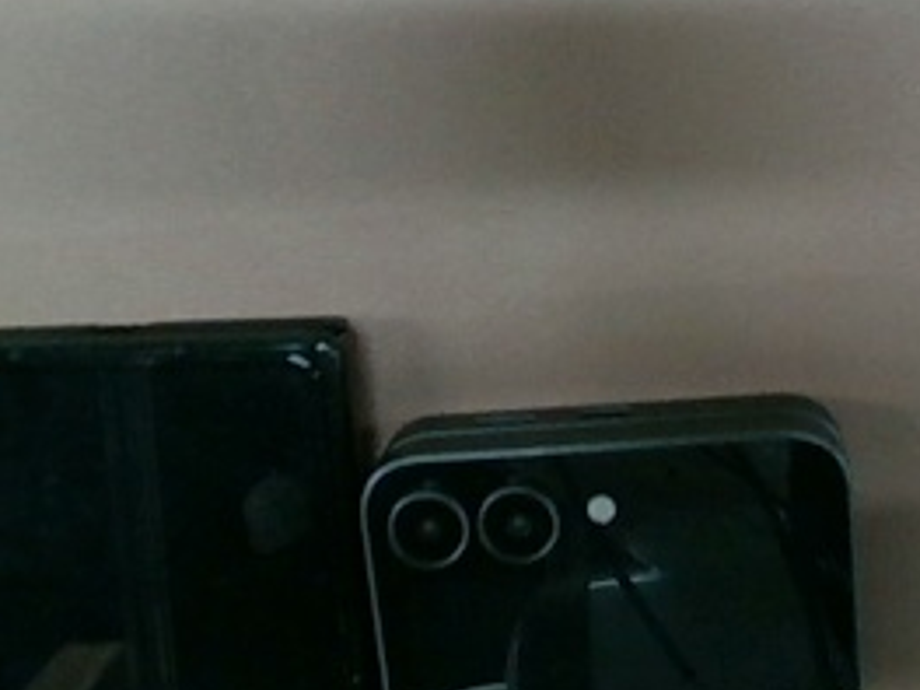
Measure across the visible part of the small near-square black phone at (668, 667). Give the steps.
Real size ≈ 7.1 cm
Endpoints: (387, 687), (858, 655)
Size in pixels = √((858 - 387)² + (687 - 655)²) = 472 px
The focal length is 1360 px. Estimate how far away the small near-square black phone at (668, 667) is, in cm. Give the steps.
Distance = focal length · real size / size in pixels = 1360 · 7.1 / 472 = 20.5 cm
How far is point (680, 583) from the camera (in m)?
0.200
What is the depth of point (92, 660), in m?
0.143
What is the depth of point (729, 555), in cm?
19.8
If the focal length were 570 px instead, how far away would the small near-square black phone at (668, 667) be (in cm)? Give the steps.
Distance = focal length · real size / size in pixels = 570 · 7.1 / 472 = 8.6 cm
